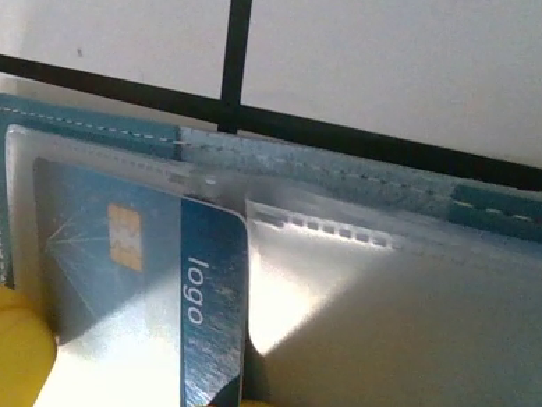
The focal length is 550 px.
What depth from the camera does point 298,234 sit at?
0.256 ft

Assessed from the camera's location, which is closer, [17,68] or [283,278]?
[283,278]

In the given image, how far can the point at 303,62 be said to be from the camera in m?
0.079

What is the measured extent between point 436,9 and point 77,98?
69 millimetres

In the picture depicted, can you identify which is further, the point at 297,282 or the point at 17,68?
the point at 17,68

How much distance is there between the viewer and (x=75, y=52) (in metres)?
0.104

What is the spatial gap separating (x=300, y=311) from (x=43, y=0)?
0.079 meters

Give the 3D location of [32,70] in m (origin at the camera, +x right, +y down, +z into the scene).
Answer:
(-0.050, -0.028, 0.113)

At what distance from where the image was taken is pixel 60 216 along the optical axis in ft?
0.343

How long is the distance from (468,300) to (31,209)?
0.278 feet

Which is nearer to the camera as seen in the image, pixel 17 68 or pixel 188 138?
pixel 188 138

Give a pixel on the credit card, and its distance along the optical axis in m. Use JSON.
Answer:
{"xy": [137, 259], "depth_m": 0.095}

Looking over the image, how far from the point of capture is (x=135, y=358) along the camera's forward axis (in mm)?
102

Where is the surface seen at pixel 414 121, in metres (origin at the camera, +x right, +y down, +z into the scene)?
(0.018, -0.010, 0.073)

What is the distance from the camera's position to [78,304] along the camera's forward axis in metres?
0.108

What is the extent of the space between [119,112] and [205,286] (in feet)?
0.122

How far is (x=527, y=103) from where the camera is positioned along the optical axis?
6.6 centimetres

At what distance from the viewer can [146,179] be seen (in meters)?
0.090
